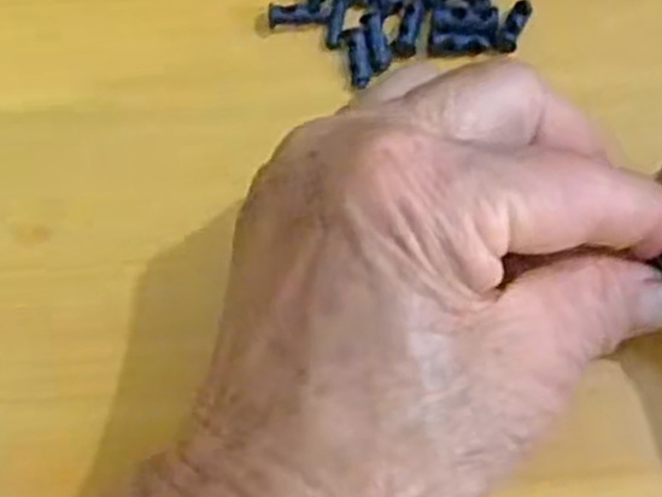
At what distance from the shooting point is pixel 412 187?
0.548 ft

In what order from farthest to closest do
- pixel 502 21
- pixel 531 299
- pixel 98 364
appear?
1. pixel 502 21
2. pixel 98 364
3. pixel 531 299

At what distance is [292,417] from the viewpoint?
165mm

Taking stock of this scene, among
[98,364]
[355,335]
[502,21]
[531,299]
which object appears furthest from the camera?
[502,21]

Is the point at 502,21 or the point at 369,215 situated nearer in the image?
the point at 369,215

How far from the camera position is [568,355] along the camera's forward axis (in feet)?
0.617

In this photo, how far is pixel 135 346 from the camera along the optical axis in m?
0.230

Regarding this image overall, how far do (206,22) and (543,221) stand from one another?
0.400 feet

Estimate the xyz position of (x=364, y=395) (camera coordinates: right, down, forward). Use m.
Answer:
(0.006, 0.025, 0.163)

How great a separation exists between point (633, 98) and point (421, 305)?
0.398 feet

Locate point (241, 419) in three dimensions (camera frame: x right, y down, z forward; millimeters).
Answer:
(-16, 30, 168)

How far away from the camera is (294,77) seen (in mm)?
253

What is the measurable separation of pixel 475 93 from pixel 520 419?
6.6 centimetres

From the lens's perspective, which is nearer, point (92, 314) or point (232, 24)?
point (92, 314)

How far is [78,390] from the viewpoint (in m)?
0.226

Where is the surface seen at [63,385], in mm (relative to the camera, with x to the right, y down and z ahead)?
(-64, 33, 226)

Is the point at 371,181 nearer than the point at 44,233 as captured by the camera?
Yes

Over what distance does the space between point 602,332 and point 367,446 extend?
0.063 metres

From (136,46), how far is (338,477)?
14.0cm

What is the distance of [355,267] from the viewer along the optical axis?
167 mm

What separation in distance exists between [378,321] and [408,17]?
0.119 meters

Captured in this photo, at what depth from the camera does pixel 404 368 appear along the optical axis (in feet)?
0.541

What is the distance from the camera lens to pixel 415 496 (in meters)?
0.167
